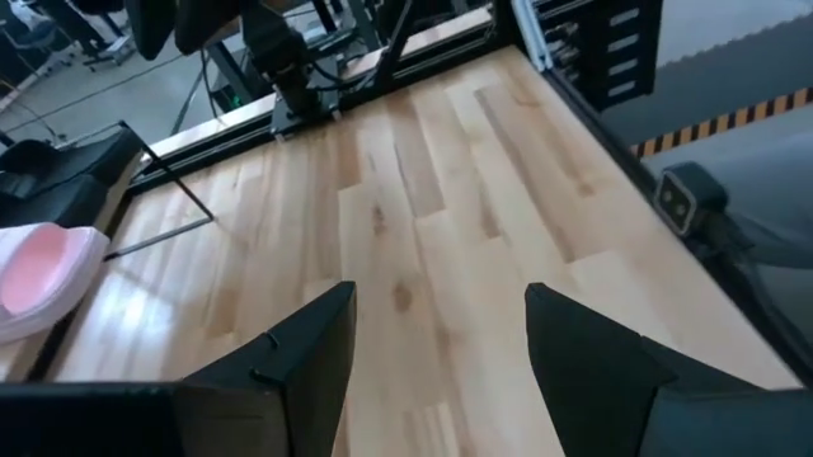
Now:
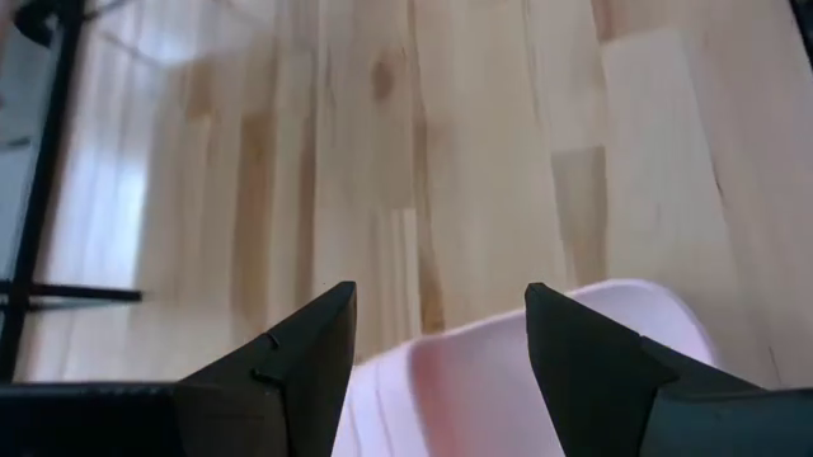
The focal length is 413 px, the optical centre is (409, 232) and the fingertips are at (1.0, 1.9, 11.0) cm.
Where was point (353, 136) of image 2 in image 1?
[380, 342]
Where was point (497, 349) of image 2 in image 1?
out of view
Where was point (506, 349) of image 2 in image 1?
out of view
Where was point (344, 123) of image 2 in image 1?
[371, 332]
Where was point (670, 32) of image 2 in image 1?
[611, 255]
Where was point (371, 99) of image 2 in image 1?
[394, 311]
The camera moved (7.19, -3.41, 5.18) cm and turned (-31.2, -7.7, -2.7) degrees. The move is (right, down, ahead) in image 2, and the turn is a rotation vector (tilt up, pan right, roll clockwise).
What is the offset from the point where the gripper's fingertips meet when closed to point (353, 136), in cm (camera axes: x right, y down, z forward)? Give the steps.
Match in image 1: (380, 342)
Lens distortion: small
Corrected for the turn = (380, 342) rotated by (31.2, 7.7, 2.7) degrees = (437, 111)
Disparity in x = 437 − 353 = 84 px
Pixels from centre = 437 − 409 = 28 px
Depth = (focal length × move right − pixels from centre × move ahead) ÷ disparity = (413 × 7.19 − 28 × 5.18) ÷ 84 = (2969.47 − 145.04) ÷ 84 = 2824.43 ÷ 84 = 33.6 cm
Right of the camera = (x − centre x) × depth ÷ focal length = (353 − 409) × 33.6 ÷ 413 = -4.6 cm
Down from the camera = (y − centre y) × depth ÷ focal length = (136 − 232) × 33.6 ÷ 413 = -7.8 cm
Offset = (right, down, depth) − fingertips = (-4.6, -7.8, 33.6) − (1.0, 1.9, 11.0) = (-5.6, -9.7, 22.6) cm
Between the fingers? no
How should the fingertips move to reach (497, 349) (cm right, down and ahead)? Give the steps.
Match in image 1: out of view, so can't triangulate
Estimated depth ≈ 22.6 cm
Right of the camera = (x − centre x) × depth ÷ focal length = (497 − 409) × 22.6 ÷ 413 = 4.8 cm
Down from the camera = (y − centre y) × depth ÷ focal length = (349 − 232) × 22.6 ÷ 413 = 6.4 cm
Offset = (right, down, depth) − fingertips = (4.8, 6.4, 22.6) − (1.0, 1.9, 11.0) = (3.8, 4.5, 11.6) cm
Between the fingers? no
